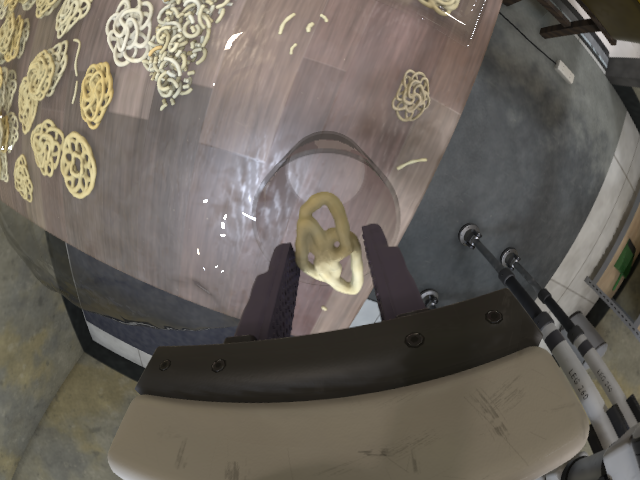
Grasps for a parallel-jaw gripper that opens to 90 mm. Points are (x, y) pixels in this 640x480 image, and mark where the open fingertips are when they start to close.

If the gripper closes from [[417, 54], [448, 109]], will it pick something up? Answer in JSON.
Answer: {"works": false, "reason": "slips"}

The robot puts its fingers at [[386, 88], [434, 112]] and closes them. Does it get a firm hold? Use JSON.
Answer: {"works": true}

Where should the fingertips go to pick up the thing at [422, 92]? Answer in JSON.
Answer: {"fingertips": [[388, 84], [435, 109]]}

